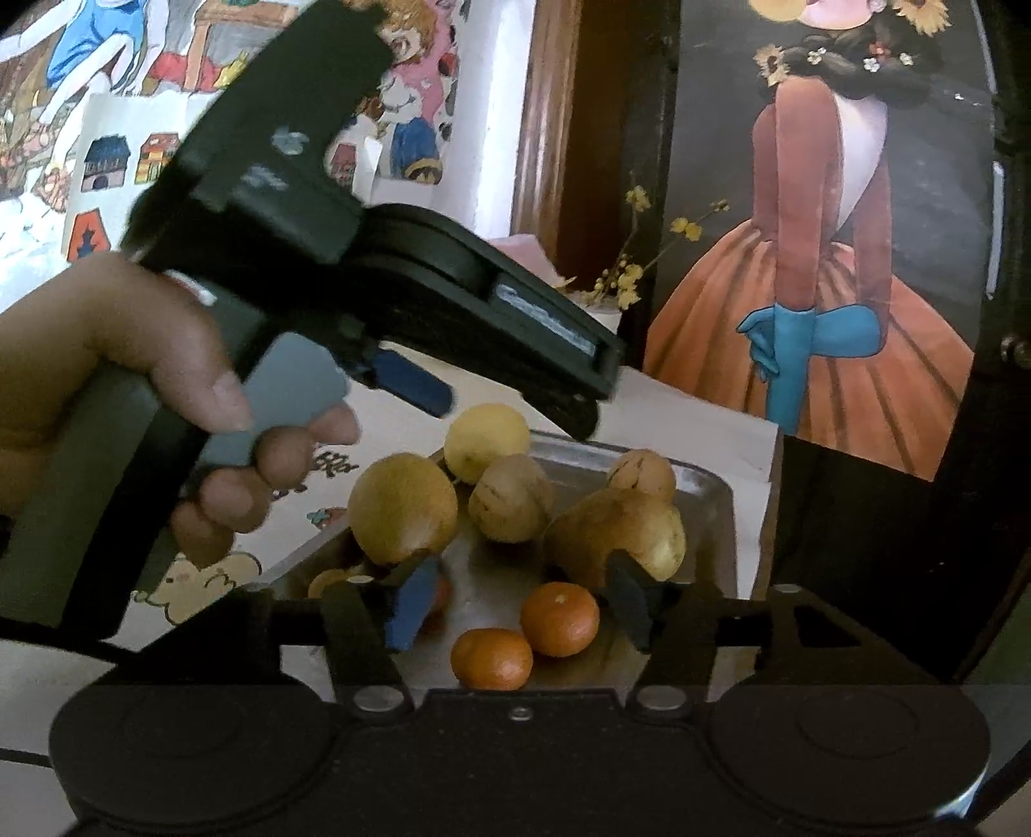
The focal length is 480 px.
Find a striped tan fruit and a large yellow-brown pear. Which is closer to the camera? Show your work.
Striped tan fruit: at (513, 498), depth ≈ 23.7 cm
Large yellow-brown pear: at (403, 509), depth ≈ 21.4 cm
Depths: 21.4 < 23.7
Closer to the camera: large yellow-brown pear
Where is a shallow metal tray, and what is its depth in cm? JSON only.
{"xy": [719, 509], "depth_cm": 29.2}
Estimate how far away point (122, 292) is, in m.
0.07
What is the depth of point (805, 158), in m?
0.58
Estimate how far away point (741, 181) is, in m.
0.65
